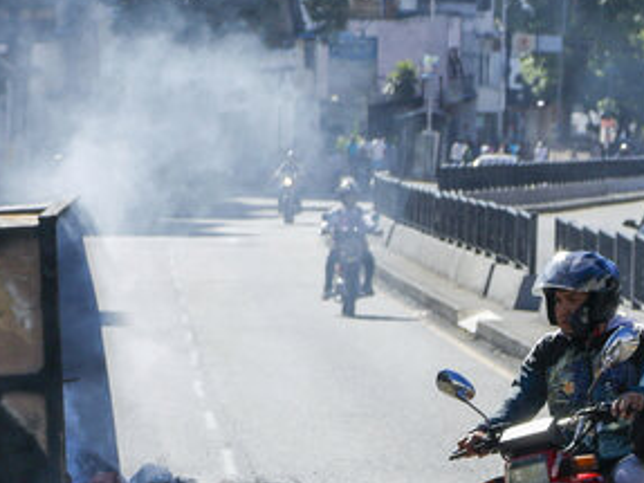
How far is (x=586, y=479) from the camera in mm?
8792

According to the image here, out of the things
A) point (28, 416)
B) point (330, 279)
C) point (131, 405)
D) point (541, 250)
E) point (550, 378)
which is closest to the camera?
point (550, 378)

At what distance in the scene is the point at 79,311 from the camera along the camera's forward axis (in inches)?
569

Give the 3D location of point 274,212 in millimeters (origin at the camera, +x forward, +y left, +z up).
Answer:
(69711, 1264, 783)

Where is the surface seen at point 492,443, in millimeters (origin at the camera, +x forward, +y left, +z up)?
(9059, -589, -699)

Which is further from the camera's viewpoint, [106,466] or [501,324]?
[501,324]

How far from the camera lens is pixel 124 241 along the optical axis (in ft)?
167

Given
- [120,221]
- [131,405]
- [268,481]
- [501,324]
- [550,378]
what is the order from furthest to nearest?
[120,221] > [501,324] > [131,405] > [268,481] > [550,378]

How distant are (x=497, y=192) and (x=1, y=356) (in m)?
57.5

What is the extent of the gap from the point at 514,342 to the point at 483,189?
134 ft

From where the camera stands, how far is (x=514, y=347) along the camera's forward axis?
90.6 feet

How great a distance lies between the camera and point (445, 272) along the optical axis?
131 feet

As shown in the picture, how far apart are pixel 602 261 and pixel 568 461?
0.79 m

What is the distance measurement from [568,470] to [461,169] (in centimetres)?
5729

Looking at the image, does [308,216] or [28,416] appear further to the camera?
[308,216]

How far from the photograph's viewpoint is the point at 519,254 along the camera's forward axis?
33460 millimetres

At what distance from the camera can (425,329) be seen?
31.9 metres

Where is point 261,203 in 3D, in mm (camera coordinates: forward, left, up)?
(77188, 1799, 1134)

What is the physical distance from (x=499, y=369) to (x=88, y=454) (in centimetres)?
1235

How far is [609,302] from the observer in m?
9.13

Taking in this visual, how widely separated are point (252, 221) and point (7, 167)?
11.6m

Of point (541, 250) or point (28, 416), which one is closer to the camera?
point (28, 416)

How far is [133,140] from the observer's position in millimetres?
72718
